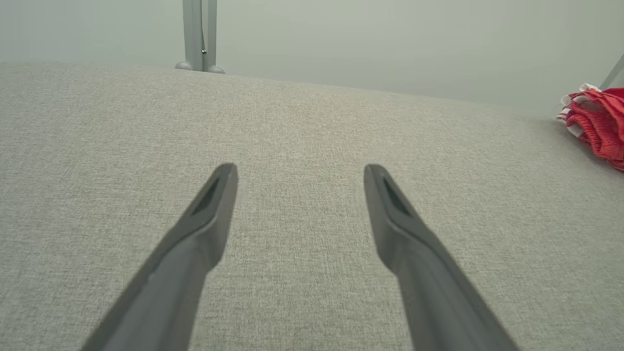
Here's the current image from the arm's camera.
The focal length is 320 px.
the pale wall at (393, 11) depth value (cm):
62.9
point (602, 257) depth beyond point (463, 294) (cm):
18.7
Euclidean the pale wall at (393, 11)–point (602, 257) (cm):
55.0
depth of point (603, 229) (cm):
27.8
point (491, 8) z-depth (cm):
64.2
camera range to point (0, 120) (cm):
24.5
